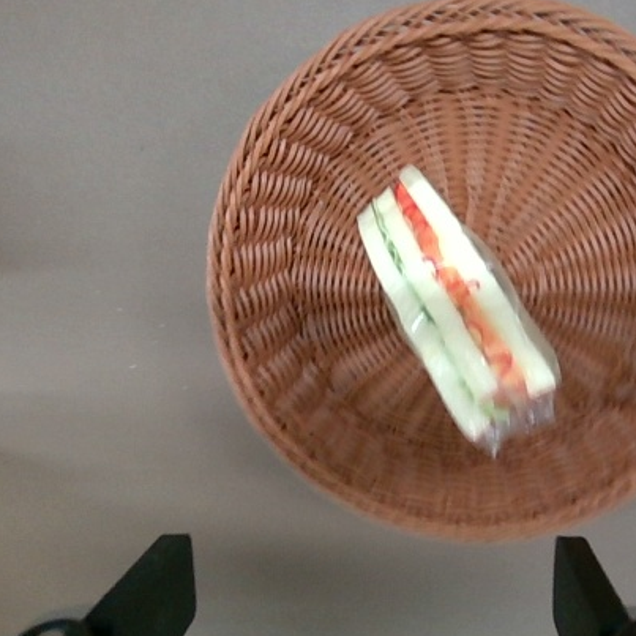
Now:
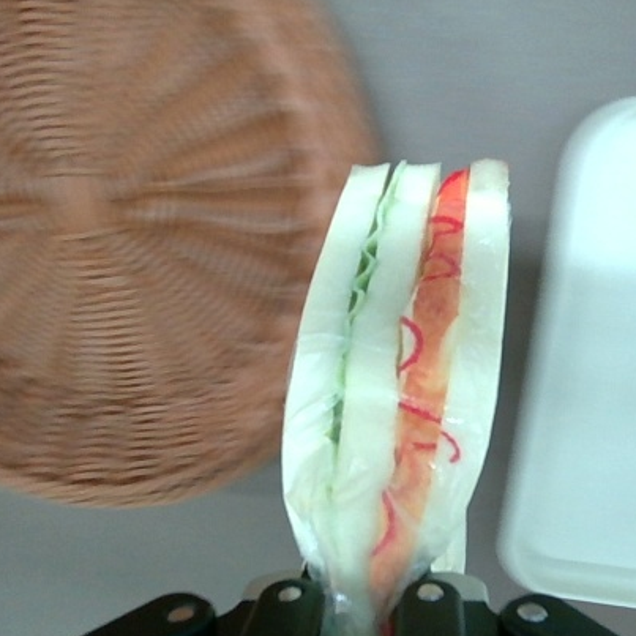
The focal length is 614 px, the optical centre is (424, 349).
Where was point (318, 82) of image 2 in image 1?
out of view
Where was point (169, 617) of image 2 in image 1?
on the gripper
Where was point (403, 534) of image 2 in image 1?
moved
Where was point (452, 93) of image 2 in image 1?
out of view
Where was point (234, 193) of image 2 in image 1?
[596, 264]
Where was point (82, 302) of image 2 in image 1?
hidden
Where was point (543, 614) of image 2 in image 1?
on the gripper
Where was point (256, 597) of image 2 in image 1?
on the gripper
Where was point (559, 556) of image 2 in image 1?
out of view
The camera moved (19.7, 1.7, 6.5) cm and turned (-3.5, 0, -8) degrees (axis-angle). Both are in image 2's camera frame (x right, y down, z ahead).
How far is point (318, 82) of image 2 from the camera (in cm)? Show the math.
Same point in image 1: out of view, so can't triangulate
Depth by eye ≈ 22.8 cm
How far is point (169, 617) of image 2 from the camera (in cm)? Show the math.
Same point in image 1: it moves with the camera, so can't triangulate
Depth by eye ≈ 10.6 cm
